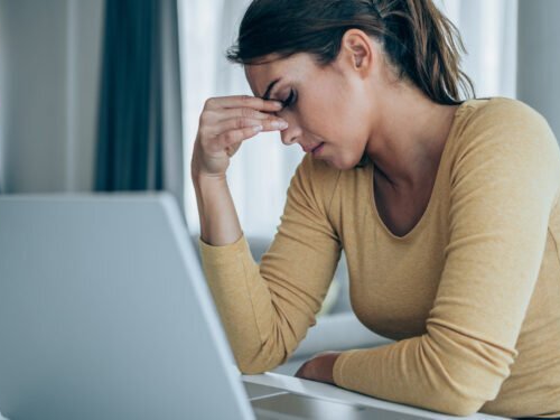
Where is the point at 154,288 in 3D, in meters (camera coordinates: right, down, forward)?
(-0.08, 0.05, 0.52)

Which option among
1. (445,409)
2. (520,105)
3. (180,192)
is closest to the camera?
(445,409)

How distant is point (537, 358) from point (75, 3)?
4.67 m

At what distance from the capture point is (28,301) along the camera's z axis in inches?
25.2

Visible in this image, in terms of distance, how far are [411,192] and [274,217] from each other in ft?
9.35

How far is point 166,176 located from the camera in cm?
454

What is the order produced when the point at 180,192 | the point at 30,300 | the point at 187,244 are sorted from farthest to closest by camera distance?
the point at 180,192 → the point at 30,300 → the point at 187,244

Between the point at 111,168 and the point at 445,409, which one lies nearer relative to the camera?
the point at 445,409

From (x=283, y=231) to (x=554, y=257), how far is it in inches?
17.7

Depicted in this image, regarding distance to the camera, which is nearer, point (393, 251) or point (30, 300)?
point (30, 300)

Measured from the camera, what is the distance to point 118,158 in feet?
15.6

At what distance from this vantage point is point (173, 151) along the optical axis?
453 centimetres

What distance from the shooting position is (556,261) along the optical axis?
3.53 ft

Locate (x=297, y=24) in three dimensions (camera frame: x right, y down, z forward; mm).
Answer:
(24, -259, 1083)

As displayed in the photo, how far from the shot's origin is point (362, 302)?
48.5 inches

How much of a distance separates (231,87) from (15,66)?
1933 mm

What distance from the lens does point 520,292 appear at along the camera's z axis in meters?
0.91

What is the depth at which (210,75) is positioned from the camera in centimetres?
444

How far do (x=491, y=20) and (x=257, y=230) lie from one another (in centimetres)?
167

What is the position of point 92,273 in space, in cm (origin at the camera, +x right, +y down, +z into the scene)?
(-13, 5, 56)

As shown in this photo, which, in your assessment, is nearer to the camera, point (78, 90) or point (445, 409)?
point (445, 409)

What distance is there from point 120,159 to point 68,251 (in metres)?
4.28

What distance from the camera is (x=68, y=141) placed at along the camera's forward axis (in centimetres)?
514
